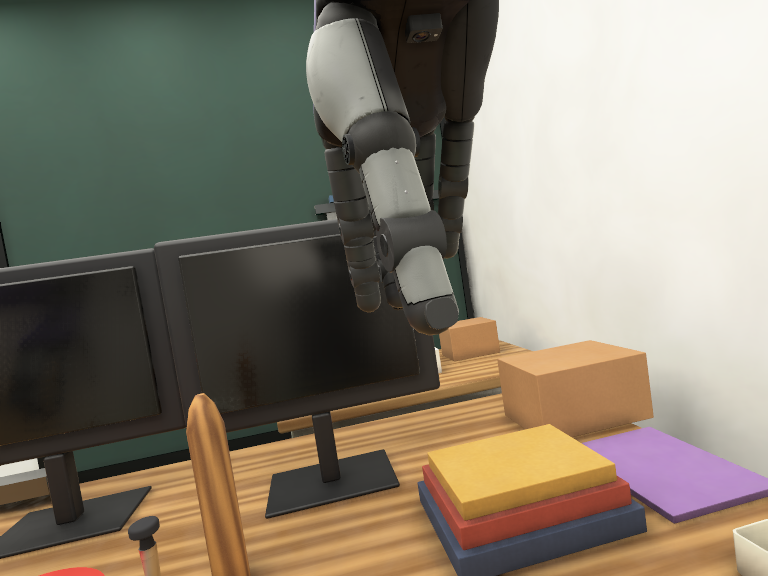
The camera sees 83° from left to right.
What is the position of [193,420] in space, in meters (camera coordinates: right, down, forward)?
(-0.249, 0.173, 0.561)

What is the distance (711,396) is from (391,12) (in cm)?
104.5

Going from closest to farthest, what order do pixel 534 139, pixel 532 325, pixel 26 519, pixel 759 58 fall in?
1. pixel 759 58
2. pixel 26 519
3. pixel 534 139
4. pixel 532 325

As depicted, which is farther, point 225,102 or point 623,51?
point 225,102

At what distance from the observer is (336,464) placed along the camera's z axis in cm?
81.7

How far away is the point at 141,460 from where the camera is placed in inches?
75.28

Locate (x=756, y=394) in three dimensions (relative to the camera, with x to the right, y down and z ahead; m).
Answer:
(0.716, 0.205, 0.827)

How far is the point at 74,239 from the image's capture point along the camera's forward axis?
1.854 metres

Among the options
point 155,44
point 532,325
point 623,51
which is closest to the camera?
point 623,51

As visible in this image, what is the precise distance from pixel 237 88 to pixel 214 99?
11.5cm

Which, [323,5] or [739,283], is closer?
[323,5]

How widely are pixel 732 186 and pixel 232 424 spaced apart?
40.51 inches

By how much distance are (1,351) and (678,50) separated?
4.668 ft

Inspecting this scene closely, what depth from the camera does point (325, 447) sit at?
2.665 ft

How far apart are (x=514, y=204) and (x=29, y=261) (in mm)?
2018

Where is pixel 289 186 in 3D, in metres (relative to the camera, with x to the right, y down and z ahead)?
(-0.441, -0.473, 2.007)

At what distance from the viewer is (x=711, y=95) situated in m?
0.821

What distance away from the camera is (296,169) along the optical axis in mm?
2010

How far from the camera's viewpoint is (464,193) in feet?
1.274

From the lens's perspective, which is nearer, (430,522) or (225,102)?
(430,522)

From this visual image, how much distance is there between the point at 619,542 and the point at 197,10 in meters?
2.365

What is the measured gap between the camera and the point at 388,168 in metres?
0.227

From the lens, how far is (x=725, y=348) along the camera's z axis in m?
0.875
